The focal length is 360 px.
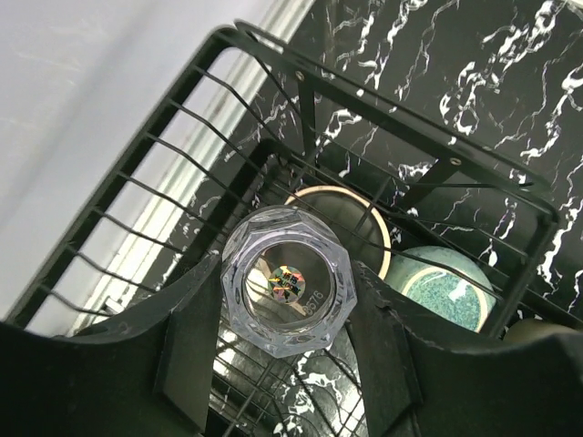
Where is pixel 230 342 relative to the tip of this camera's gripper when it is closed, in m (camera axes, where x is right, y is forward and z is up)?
(-0.071, 0.261, -0.121)

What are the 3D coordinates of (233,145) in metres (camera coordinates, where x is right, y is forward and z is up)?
(-0.074, 0.447, 0.096)

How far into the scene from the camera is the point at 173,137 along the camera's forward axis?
1.443ft

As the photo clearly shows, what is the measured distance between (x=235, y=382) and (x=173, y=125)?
0.315 m

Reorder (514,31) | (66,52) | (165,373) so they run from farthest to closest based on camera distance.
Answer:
(514,31) > (66,52) > (165,373)

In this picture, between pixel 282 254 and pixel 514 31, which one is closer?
pixel 282 254

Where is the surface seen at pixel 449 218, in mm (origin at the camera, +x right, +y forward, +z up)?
(182, 410, 3)

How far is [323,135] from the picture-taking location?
0.434 metres

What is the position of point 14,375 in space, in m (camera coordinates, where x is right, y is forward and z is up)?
(-0.031, 0.039, -0.017)

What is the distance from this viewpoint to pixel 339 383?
0.393 m

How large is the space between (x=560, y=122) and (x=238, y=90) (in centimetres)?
39.4

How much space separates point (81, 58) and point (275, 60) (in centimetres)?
19.5

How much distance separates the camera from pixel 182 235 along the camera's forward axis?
43.9 cm

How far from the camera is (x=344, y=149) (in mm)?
434

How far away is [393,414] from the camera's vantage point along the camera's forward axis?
0.288ft

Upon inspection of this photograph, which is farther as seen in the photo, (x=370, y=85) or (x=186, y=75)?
(x=370, y=85)

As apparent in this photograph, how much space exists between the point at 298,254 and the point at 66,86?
275mm

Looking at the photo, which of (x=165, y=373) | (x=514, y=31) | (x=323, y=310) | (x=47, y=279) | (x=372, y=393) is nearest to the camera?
(x=165, y=373)

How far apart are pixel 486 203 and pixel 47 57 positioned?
447 mm

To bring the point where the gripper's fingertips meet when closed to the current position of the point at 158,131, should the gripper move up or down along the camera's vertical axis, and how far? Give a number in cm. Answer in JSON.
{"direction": "up", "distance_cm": 6.7}

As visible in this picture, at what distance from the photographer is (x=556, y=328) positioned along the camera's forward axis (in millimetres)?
322

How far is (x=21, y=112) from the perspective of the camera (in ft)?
0.887

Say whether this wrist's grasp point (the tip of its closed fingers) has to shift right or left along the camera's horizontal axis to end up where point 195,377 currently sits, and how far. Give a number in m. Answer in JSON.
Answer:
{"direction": "left", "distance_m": 0.026}

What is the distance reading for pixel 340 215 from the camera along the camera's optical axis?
11.05 inches

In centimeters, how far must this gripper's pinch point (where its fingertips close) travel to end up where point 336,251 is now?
2.5

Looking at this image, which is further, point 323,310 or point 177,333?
point 323,310
